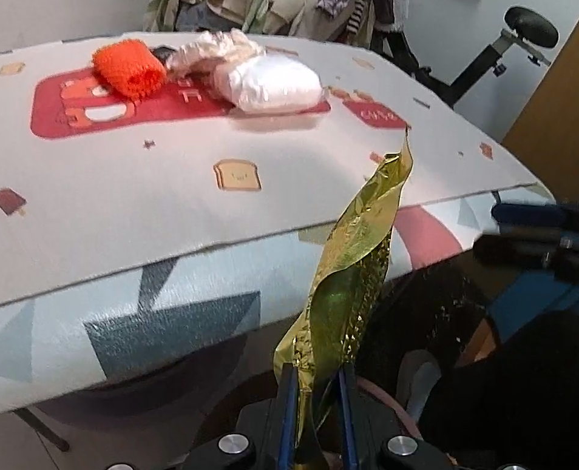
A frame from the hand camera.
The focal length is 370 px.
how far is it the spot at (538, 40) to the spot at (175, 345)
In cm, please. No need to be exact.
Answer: approx. 135 cm
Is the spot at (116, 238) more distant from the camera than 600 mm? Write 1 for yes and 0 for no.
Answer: 0
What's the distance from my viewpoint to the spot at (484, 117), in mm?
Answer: approx. 1384 mm
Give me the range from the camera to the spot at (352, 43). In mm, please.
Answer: approx. 1067 mm
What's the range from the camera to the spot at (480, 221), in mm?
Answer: approx. 413 mm
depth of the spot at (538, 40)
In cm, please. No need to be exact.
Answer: approx. 92 cm
